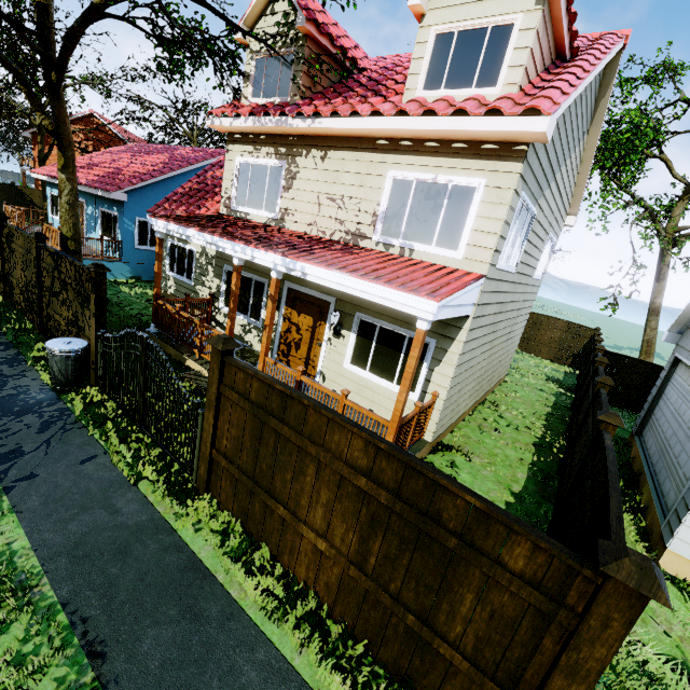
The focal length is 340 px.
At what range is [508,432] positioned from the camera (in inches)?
368

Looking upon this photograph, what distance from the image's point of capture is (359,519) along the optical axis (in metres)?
3.51

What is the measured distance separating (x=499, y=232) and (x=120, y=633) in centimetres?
737

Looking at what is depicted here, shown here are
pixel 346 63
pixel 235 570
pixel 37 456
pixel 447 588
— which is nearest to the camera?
pixel 447 588

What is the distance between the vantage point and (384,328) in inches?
300

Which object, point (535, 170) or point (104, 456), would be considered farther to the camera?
point (535, 170)

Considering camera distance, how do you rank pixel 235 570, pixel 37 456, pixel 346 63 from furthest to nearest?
pixel 346 63 > pixel 37 456 > pixel 235 570

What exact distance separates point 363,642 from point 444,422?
4.69 m

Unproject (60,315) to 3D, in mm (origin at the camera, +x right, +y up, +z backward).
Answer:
(-6562, 685, -7969)

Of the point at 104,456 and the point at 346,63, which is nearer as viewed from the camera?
the point at 104,456

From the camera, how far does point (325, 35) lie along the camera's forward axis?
8.01 m

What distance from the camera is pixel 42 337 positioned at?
343 inches

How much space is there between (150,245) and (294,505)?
662 inches

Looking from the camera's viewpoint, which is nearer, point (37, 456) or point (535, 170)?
point (37, 456)

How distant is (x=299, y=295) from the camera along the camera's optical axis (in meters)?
8.92

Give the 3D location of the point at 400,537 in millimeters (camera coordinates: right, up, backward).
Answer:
(523, -1813, -3250)

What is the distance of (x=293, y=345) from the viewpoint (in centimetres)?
927

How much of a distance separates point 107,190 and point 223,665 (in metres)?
17.1

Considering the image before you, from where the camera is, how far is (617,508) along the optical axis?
3.05 m

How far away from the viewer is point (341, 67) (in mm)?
8898

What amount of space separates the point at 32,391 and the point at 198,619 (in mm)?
5856

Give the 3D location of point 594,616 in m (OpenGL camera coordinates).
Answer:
(1.68, -1.82, -2.32)

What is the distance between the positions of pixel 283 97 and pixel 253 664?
10.5 meters
